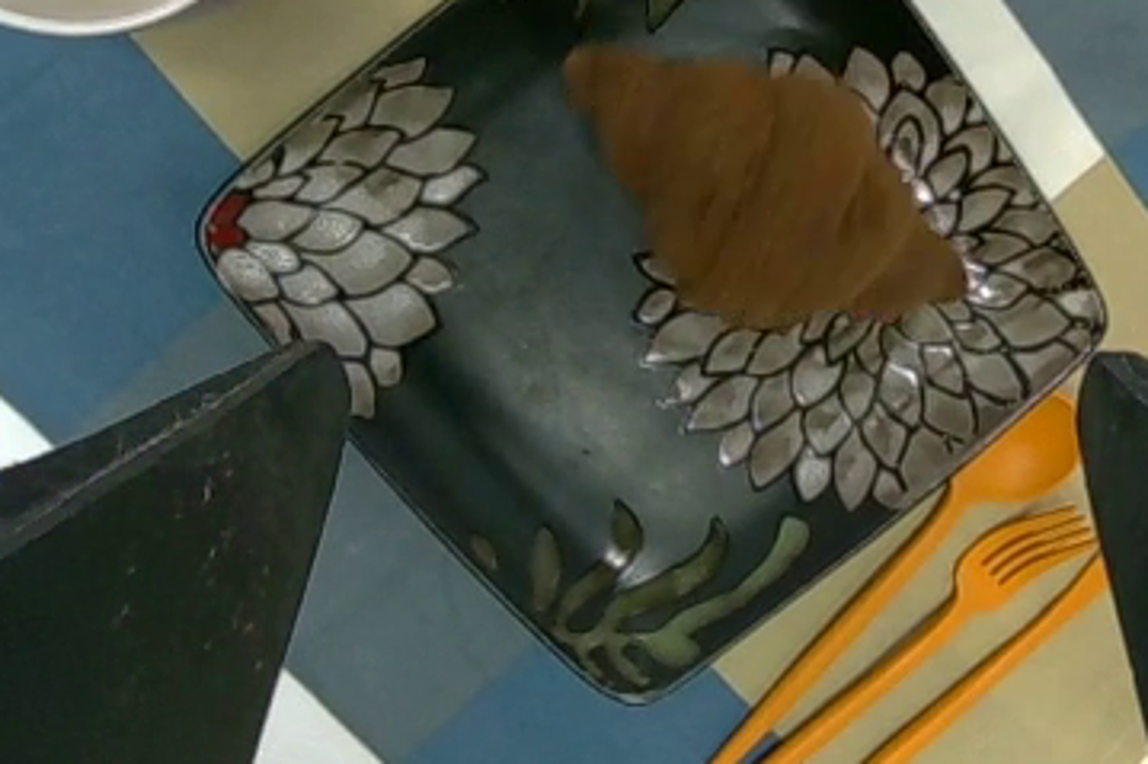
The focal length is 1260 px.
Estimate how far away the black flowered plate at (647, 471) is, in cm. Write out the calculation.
Actual size ≈ 19.2 cm
Edge pixels: (390, 478), (938, 52)
Apparent size = √((938 − 390)² + (478 − 52)²) = 694 px
Depth = focal length × actual size ÷ apparent size = 1260 × 19.2 ÷ 694 = 34.9 cm
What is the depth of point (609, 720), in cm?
38.7
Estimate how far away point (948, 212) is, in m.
0.367
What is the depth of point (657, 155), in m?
0.351
